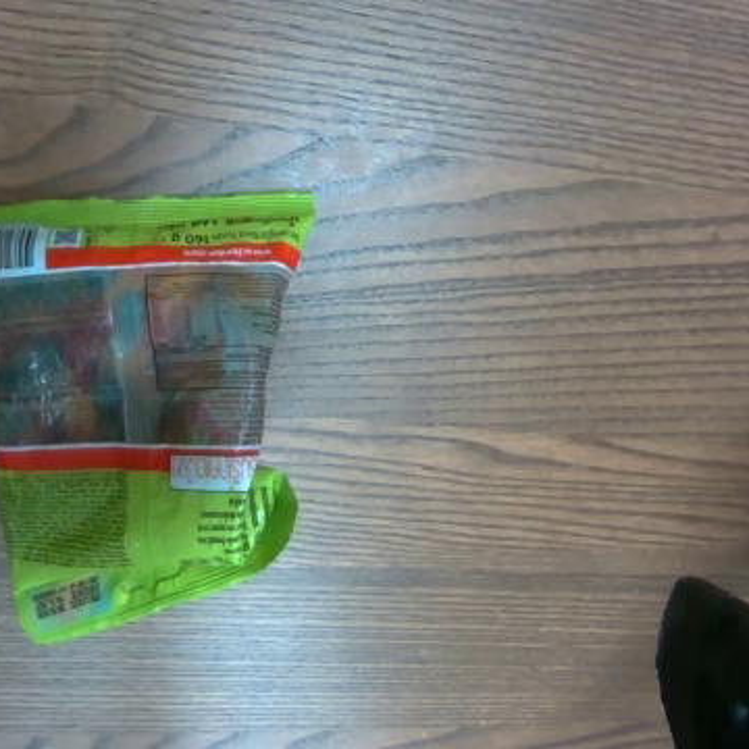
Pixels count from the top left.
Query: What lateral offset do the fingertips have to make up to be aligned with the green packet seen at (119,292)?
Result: left: 61 millimeters
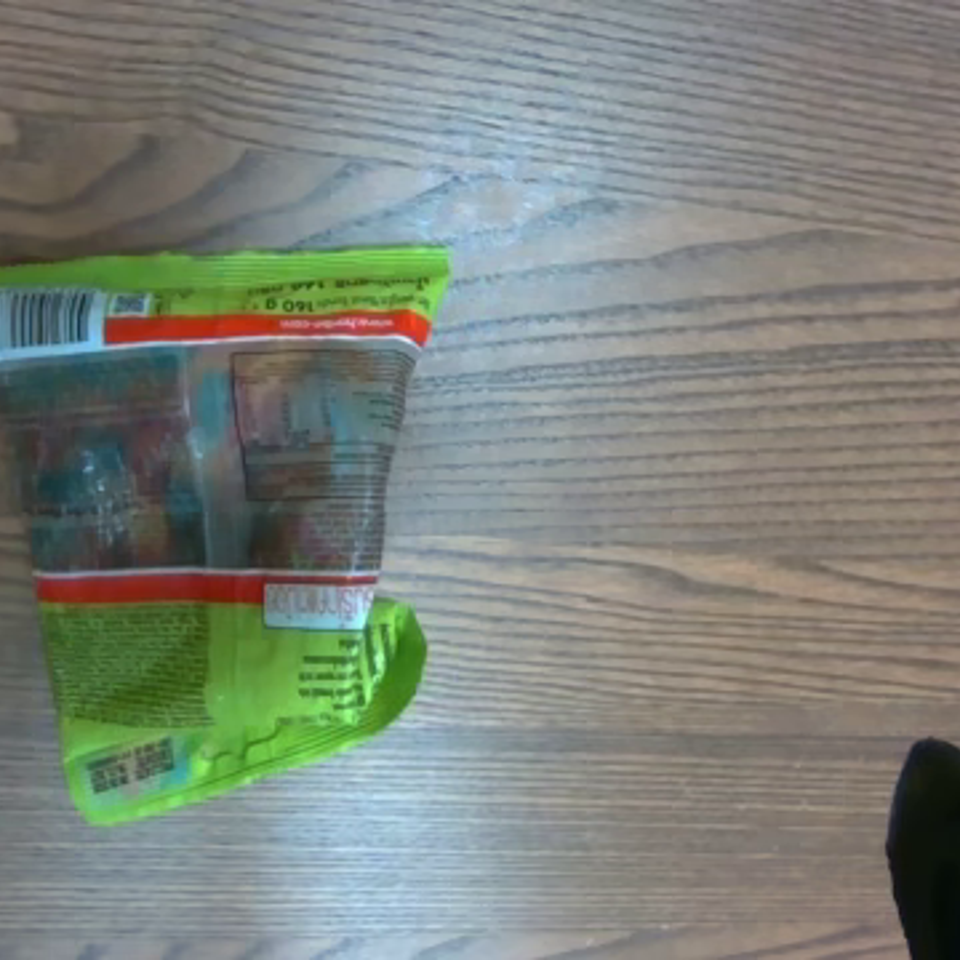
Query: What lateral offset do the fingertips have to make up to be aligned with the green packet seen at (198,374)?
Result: left: 61 millimeters
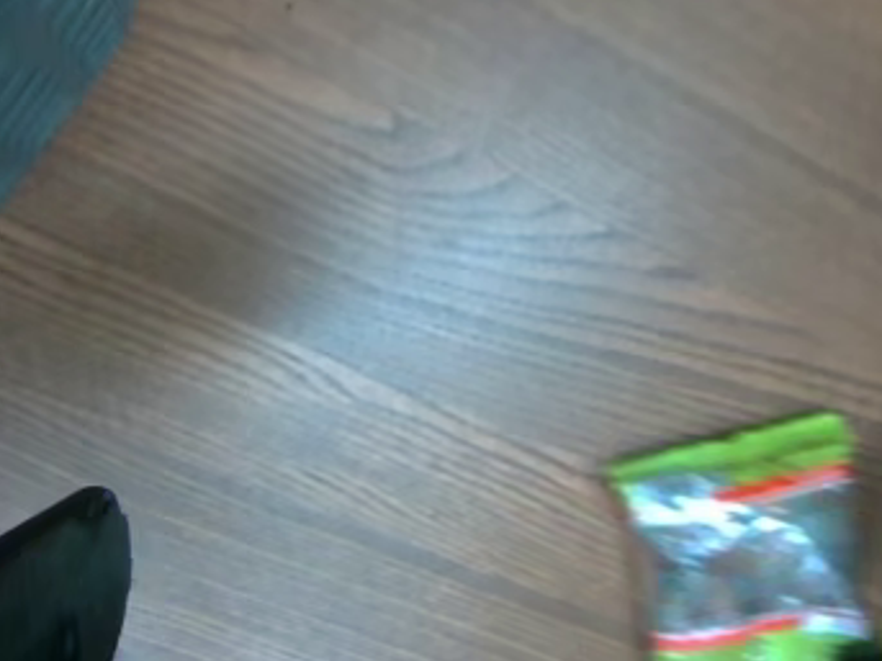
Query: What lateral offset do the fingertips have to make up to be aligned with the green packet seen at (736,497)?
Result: right: 137 millimeters
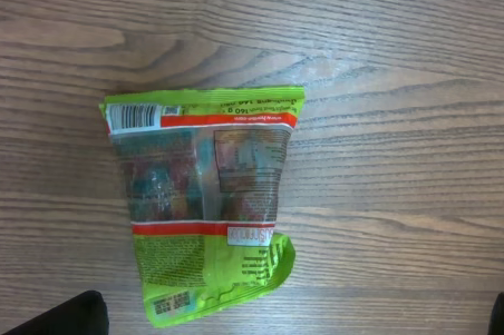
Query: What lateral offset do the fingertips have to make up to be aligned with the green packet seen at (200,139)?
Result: left: 61 millimeters
